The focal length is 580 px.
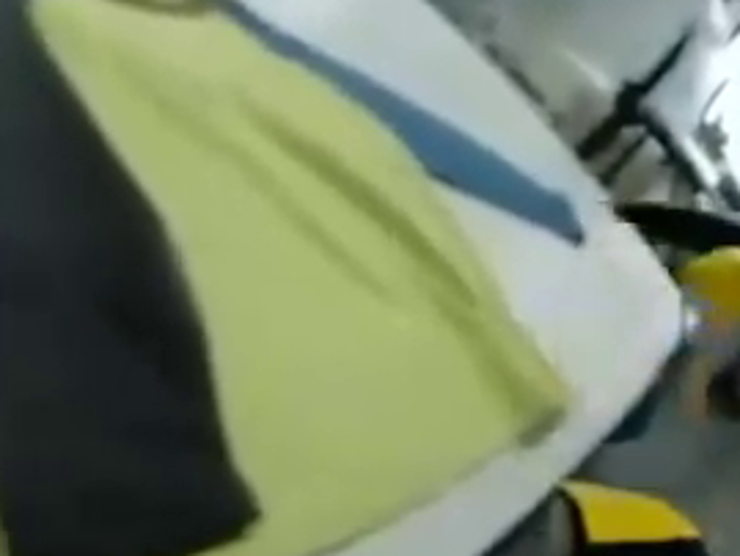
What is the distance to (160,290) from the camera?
0.744 ft

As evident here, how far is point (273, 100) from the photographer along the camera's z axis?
1.269ft

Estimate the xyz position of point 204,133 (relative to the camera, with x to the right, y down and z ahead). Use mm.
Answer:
(-93, -83, 319)

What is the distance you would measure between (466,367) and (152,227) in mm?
192

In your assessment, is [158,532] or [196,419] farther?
[196,419]

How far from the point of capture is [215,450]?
202mm

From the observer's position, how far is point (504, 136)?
0.70 meters

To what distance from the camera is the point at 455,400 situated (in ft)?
1.02

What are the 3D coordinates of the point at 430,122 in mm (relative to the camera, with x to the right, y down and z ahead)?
(63, -151, 563)

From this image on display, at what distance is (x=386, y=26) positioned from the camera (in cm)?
72.5

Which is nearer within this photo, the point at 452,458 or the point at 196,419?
the point at 196,419

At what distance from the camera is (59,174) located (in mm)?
222

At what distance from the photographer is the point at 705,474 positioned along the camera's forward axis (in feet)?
1.02

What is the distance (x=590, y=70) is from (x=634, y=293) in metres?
2.10

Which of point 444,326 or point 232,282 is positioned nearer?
point 232,282

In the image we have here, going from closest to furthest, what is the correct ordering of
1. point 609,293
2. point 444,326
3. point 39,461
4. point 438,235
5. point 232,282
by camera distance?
1. point 39,461
2. point 232,282
3. point 444,326
4. point 438,235
5. point 609,293

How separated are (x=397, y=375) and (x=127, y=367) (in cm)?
14.1

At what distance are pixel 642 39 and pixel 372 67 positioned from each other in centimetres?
463.7

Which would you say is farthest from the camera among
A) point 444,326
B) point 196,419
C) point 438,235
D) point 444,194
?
point 444,194

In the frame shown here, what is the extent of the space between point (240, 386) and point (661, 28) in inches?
198.75

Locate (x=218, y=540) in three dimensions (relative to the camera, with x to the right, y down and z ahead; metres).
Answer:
(-0.047, 0.089, 0.178)

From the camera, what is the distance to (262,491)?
0.669 feet

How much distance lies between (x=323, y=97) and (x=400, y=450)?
0.28 meters
